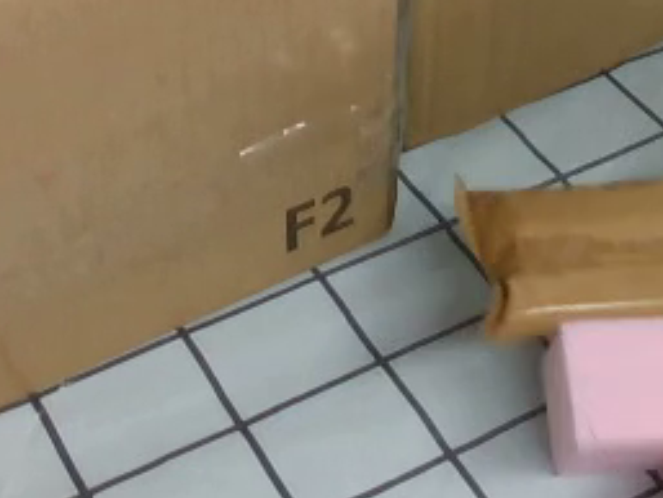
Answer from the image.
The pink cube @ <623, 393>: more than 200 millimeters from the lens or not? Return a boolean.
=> true
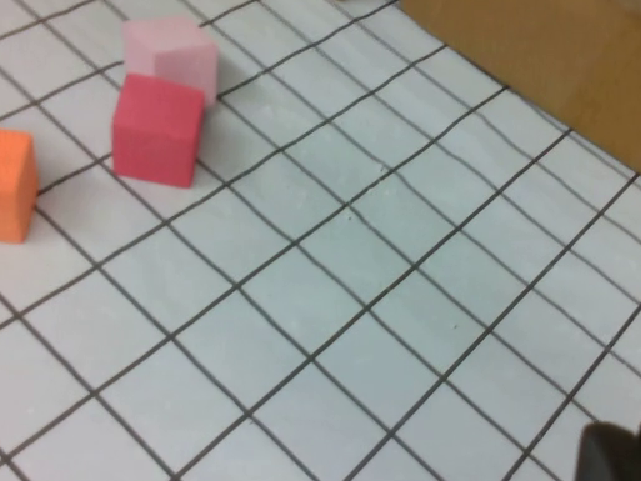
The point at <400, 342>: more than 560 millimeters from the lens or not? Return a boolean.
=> false
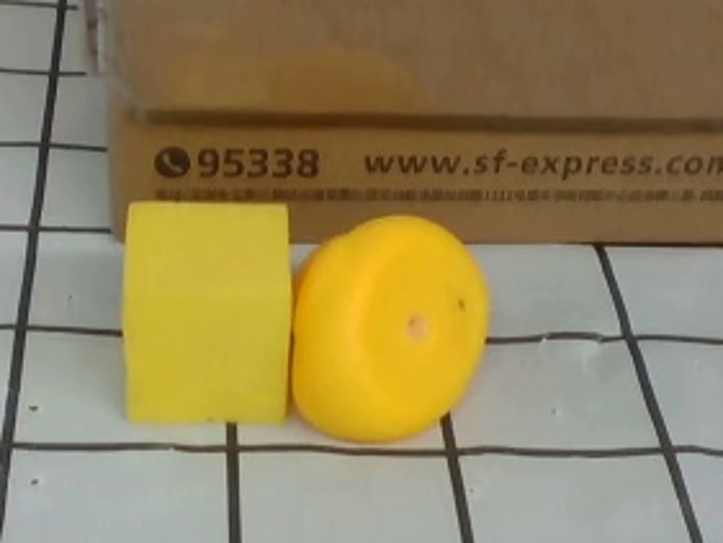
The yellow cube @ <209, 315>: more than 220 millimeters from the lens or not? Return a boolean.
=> true
